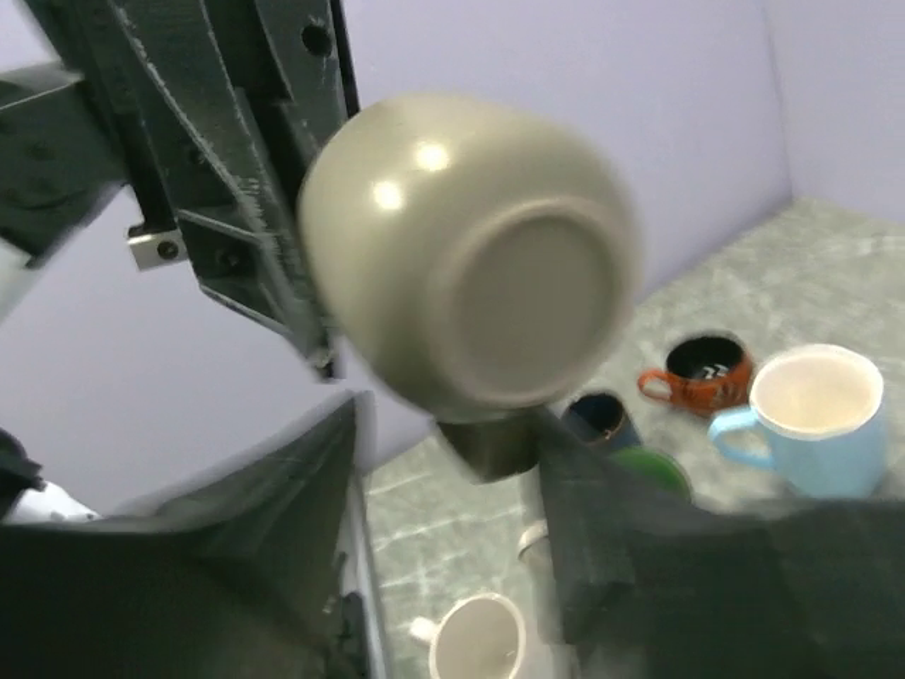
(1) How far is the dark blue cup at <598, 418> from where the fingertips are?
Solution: Around 432 mm, I'd say.
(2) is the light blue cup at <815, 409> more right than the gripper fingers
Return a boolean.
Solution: true
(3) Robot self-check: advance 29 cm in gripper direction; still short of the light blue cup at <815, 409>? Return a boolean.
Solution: false
